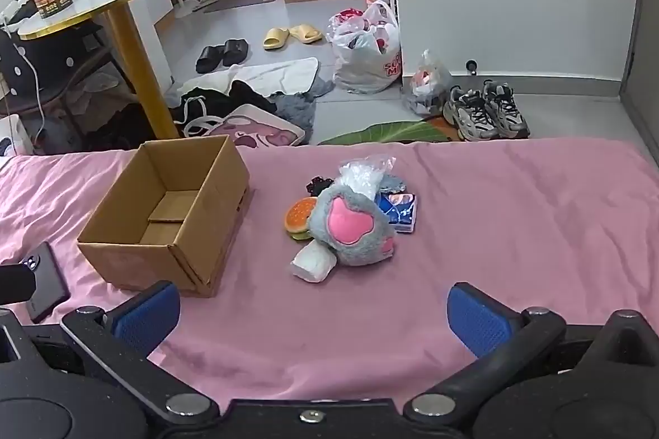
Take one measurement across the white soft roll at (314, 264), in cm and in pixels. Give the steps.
True size ≈ 4.0 cm
Edge pixels: (299, 251), (327, 274)
Apparent size = sqrt((327 - 299)^2 + (274 - 251)^2) = 36 px
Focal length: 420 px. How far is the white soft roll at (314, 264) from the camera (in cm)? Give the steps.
Distance = focal length * true size / apparent size = 420 * 4.0 / 36 = 46.7 cm
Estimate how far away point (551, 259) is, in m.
0.395
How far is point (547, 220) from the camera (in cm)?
43.4
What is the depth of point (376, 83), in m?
1.518
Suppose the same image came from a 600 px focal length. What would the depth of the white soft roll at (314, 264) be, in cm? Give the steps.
Distance = focal length * true size / apparent size = 600 * 4.0 / 36 = 66.7 cm
